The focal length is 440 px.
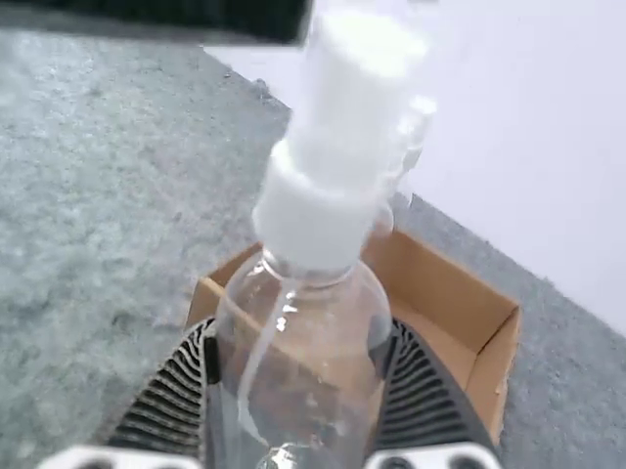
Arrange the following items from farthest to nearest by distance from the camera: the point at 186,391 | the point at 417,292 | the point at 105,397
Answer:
1. the point at 417,292
2. the point at 105,397
3. the point at 186,391

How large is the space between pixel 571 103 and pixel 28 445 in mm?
456

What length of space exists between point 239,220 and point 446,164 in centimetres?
24.5

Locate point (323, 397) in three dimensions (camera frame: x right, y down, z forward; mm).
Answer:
(0, 40, 109)

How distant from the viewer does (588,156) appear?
0.402 m

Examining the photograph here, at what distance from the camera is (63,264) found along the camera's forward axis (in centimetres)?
25.8

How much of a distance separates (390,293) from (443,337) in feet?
0.164

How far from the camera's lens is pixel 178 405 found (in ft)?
0.302

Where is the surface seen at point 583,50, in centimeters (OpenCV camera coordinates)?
(22.4, -15.9, 38.0)

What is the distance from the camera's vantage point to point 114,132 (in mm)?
387

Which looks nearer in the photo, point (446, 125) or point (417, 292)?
point (417, 292)

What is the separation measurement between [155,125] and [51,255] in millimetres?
198

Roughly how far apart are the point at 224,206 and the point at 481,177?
10.59 inches

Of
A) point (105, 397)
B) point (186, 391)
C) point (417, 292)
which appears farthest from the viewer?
point (417, 292)

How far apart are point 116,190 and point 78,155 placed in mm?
48

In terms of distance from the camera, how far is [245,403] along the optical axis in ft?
0.370

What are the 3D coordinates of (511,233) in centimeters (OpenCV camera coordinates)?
(19.7, -0.2, 46.2)

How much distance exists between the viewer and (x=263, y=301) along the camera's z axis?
10.3 centimetres

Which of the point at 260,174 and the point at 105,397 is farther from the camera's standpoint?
the point at 260,174

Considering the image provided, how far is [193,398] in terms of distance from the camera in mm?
95

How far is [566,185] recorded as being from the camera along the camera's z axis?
41.9 cm

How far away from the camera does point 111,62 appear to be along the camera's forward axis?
0.493 metres

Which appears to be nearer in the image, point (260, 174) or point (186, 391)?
point (186, 391)
